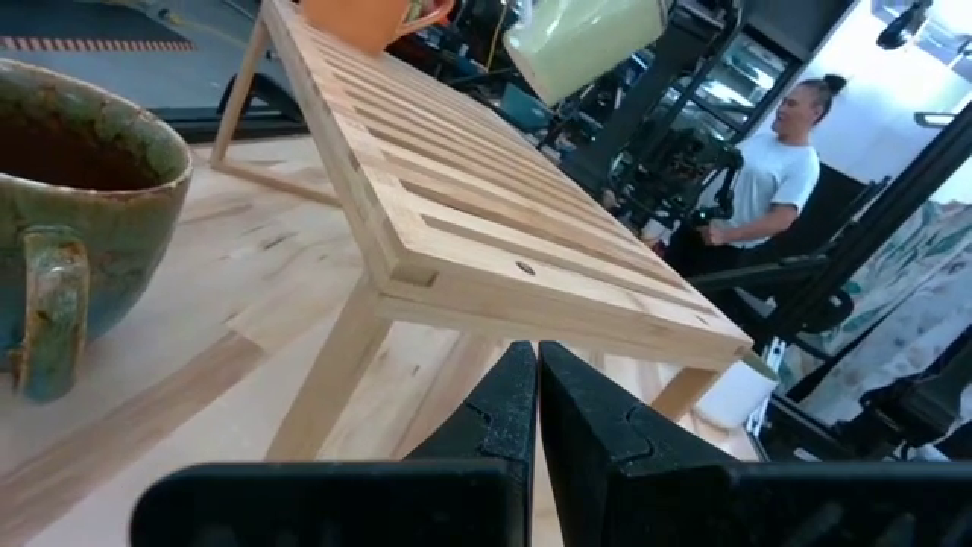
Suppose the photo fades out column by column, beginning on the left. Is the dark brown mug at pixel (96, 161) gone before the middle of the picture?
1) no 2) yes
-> 2) yes
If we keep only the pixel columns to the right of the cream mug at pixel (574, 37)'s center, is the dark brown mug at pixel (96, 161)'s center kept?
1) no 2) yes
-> 1) no
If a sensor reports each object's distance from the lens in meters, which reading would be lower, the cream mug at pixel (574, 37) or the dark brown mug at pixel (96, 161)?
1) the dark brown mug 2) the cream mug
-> 1) the dark brown mug
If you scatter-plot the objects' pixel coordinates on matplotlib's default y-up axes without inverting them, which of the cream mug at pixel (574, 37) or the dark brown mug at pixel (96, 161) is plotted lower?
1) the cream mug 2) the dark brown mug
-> 1) the cream mug
